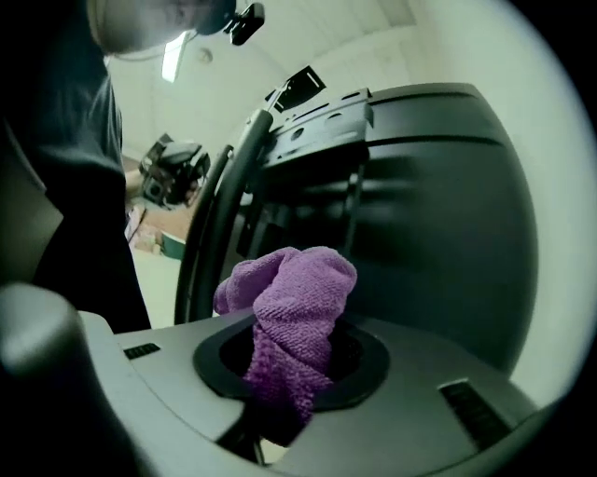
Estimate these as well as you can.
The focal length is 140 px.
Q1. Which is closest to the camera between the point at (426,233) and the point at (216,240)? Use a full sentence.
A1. In this photo, of the point at (426,233) and the point at (216,240), the one closer to the camera is the point at (426,233).

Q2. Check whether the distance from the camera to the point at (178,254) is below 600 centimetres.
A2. Yes

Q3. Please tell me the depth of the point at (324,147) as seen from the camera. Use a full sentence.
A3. The depth of the point at (324,147) is 16.8 centimetres.

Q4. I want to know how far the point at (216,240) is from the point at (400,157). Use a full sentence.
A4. The Euclidean distance from the point at (216,240) to the point at (400,157) measures 34.0 centimetres.

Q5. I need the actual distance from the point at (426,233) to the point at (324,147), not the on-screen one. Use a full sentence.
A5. From the point at (426,233) to the point at (324,147) it is 17.1 centimetres.

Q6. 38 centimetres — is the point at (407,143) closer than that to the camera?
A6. Yes

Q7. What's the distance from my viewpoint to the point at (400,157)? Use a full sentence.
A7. In camera coordinates, the point at (400,157) has a depth of 18.0 centimetres.

